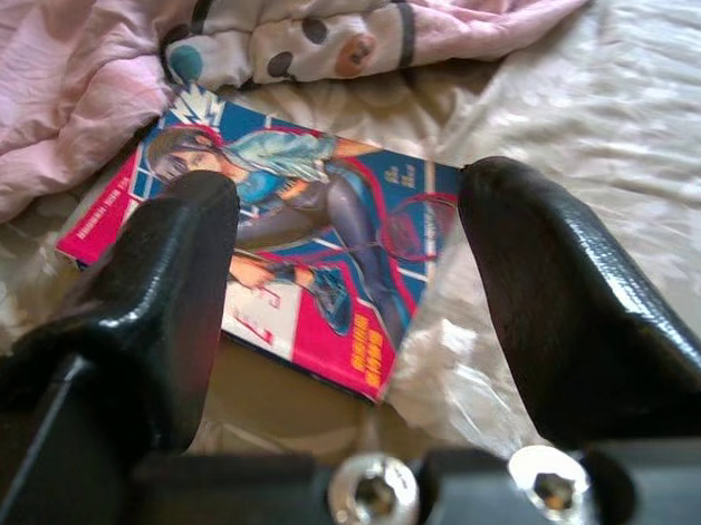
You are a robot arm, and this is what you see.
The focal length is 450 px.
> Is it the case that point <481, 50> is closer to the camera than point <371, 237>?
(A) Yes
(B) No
B
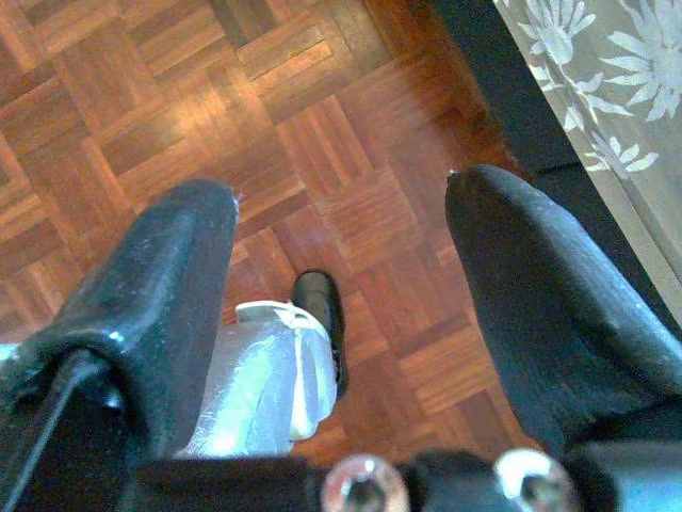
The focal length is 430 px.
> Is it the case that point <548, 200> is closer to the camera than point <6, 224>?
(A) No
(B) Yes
B
